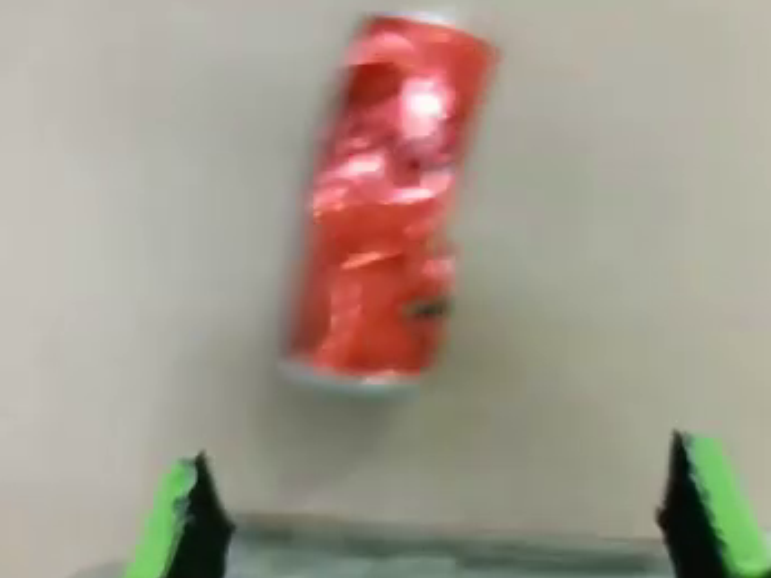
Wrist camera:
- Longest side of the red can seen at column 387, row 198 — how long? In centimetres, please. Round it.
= 13
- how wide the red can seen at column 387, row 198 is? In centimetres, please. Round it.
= 5
